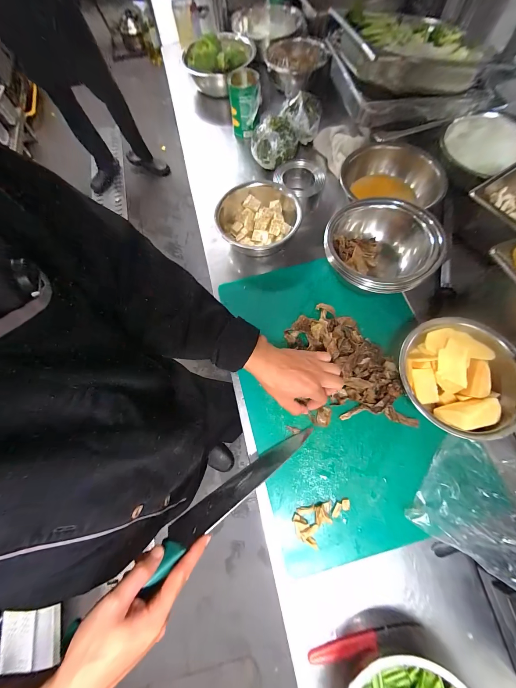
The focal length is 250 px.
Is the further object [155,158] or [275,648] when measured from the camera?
[155,158]

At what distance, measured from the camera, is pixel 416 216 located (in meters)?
0.45

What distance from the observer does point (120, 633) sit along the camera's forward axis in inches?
9.51

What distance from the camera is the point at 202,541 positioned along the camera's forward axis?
31.2 centimetres

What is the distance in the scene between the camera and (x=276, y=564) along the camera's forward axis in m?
0.36

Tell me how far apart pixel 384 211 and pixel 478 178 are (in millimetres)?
257

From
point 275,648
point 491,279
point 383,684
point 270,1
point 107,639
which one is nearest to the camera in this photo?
point 107,639

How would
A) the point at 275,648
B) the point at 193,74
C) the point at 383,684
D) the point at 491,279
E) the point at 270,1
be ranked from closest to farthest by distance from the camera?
the point at 383,684
the point at 491,279
the point at 193,74
the point at 270,1
the point at 275,648

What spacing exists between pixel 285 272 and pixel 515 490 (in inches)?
18.68

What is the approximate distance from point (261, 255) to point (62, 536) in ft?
1.74

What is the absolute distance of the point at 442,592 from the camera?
1.166 feet

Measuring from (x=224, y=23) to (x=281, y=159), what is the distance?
29.15 inches

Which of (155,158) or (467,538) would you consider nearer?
(467,538)

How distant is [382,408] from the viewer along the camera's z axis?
0.40 m

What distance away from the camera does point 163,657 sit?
0.99 meters

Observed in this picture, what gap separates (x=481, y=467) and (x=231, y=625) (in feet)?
3.89

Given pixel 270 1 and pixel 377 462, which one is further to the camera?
pixel 270 1

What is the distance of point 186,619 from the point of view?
1013mm

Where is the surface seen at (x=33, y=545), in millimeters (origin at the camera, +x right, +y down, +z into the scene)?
(-190, 170, 212)

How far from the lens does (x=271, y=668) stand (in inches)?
36.94

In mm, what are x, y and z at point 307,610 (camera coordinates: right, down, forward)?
(69, 374, 352)

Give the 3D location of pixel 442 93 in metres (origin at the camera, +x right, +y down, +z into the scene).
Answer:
(0.397, -0.540, 0.542)

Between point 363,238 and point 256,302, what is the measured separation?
0.25 meters
